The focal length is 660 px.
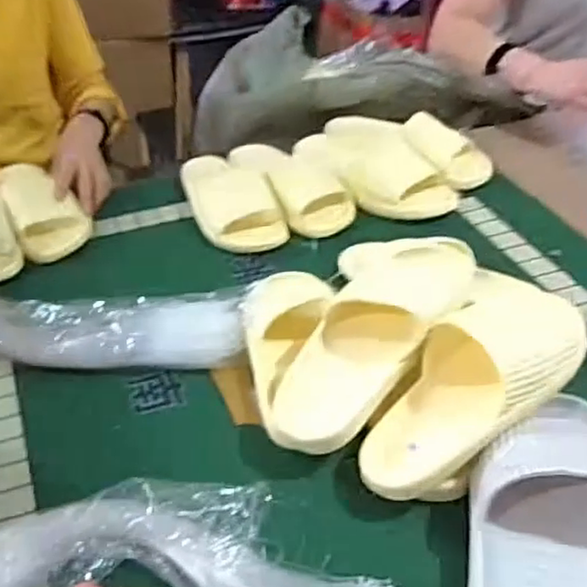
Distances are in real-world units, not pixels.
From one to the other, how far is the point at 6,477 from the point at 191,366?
0.723 ft

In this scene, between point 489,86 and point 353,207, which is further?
point 489,86

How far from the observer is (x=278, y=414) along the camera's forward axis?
0.60 meters

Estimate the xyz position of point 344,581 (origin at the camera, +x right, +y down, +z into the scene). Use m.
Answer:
(0.039, 0.219, 0.484)

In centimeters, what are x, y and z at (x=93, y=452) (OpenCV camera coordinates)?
(-19.1, 15.2, 59.9)

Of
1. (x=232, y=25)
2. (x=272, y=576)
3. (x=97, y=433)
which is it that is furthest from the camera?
(x=232, y=25)

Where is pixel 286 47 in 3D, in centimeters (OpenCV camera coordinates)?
(-1.8, -41.7, 119.4)

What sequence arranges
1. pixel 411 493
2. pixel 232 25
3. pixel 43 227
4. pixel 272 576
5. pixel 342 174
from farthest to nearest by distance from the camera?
1. pixel 232 25
2. pixel 342 174
3. pixel 43 227
4. pixel 411 493
5. pixel 272 576

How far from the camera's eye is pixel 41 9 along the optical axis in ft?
3.55

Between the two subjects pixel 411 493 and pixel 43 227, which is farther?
pixel 43 227

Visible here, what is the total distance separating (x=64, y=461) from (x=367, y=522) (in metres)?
0.28

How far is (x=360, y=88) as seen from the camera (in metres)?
1.07

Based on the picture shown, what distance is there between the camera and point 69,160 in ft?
3.08

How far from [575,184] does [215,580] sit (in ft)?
2.88

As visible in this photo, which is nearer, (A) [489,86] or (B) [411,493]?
(B) [411,493]

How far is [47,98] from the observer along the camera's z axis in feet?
3.67

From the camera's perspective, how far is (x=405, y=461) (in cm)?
56.7

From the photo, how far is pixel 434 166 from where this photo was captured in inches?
37.90

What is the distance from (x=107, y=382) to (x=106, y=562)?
212 mm

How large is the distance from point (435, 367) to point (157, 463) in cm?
27.4

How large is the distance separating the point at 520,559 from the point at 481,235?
49.1 centimetres

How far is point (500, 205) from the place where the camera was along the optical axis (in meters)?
0.97

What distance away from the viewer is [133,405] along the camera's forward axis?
2.139 feet
